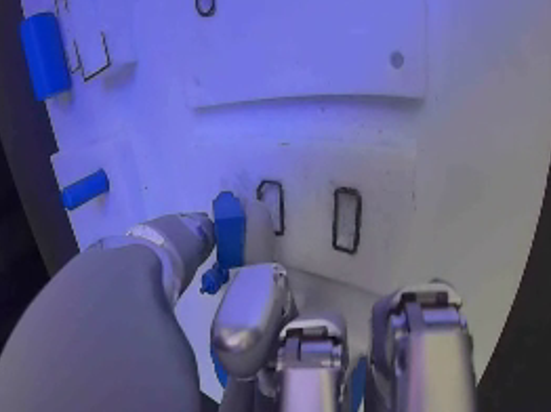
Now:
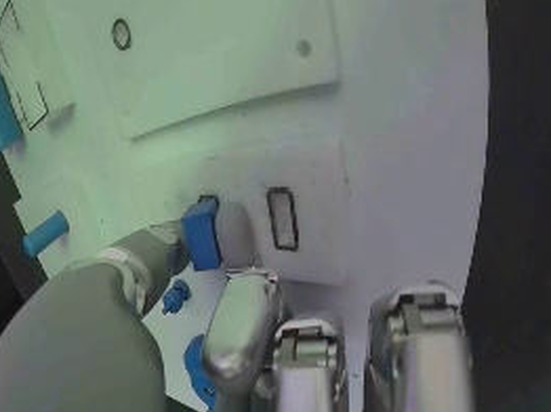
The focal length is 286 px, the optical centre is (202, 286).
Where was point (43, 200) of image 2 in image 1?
[84, 156]
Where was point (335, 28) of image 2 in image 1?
[426, 49]
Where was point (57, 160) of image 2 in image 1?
[107, 118]
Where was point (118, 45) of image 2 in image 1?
[200, 10]
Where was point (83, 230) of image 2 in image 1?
[124, 193]
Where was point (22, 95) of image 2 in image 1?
[80, 44]
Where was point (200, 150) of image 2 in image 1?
[270, 134]
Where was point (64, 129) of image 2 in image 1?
[121, 87]
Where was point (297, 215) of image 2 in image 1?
[362, 219]
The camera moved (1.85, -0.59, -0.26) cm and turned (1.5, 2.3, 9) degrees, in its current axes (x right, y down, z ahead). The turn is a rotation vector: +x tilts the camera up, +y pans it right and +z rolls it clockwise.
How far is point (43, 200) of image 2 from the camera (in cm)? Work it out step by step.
Match in image 1: (84, 156)
Lens distortion: too large to triangulate
Estimated depth ~ 24.3 cm
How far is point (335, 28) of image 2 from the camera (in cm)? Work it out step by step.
Match in image 1: (426, 49)
Lens distortion: too large to triangulate
Estimated depth ~ 7.2 cm
